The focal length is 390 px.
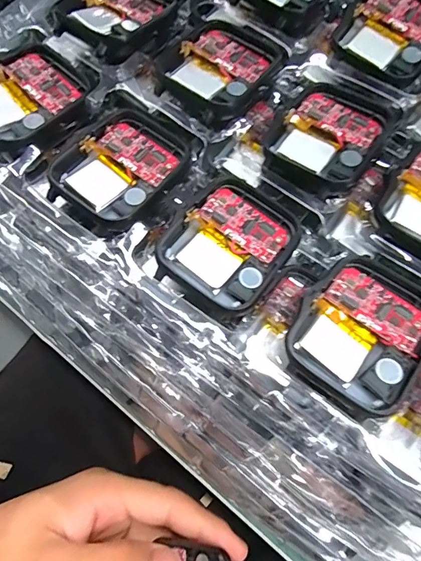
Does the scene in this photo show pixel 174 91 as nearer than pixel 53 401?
Yes

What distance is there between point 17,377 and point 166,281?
1.263 ft

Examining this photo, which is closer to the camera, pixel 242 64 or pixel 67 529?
pixel 242 64

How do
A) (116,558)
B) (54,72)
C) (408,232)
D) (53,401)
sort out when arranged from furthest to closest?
(53,401) → (116,558) → (54,72) → (408,232)

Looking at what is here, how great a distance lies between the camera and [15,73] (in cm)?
14.8

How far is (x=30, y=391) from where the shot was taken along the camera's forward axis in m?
0.427

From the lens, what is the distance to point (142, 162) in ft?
0.460

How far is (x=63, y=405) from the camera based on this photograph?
424 mm

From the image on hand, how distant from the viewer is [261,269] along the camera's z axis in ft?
0.414

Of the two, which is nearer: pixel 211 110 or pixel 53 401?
pixel 211 110

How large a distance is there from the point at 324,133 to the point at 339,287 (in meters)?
0.061

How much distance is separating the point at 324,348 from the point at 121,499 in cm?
14.3

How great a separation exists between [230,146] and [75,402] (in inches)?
14.44

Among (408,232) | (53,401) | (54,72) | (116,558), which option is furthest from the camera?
(53,401)

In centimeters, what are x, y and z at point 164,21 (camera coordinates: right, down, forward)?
(-1.9, -10.7, 16.0)

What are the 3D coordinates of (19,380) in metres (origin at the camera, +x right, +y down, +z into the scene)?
(-0.213, 0.112, 0.433)

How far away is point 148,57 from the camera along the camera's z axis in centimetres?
15.3

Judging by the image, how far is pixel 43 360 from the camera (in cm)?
44.1

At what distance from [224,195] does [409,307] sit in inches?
2.77

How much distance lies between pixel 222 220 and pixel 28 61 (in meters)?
0.100

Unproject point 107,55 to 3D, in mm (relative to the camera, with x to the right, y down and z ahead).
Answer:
(-40, -88, 151)

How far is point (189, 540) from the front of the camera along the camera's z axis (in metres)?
0.194

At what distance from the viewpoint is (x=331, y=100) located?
149mm
